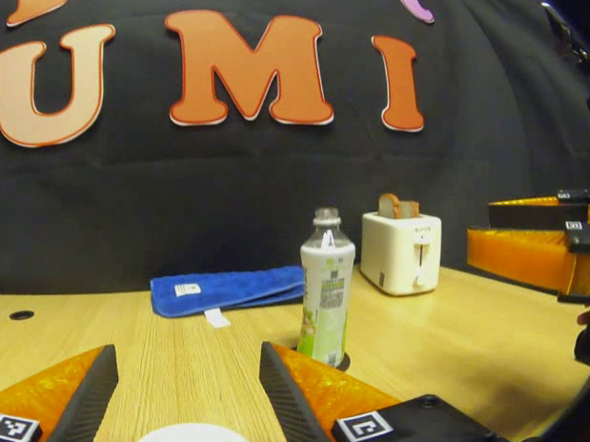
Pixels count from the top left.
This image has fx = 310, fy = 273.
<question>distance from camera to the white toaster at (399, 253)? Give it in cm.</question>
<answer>59.0 cm.</answer>
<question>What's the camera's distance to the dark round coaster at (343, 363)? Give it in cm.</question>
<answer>39.0 cm.</answer>
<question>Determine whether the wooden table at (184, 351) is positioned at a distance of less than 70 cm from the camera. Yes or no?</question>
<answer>Yes.</answer>
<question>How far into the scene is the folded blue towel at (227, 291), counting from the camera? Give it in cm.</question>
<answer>62.1 cm.</answer>
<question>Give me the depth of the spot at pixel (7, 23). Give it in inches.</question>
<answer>13.9 in.</answer>
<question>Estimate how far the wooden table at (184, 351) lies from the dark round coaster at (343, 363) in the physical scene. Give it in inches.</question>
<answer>9.7 in.</answer>
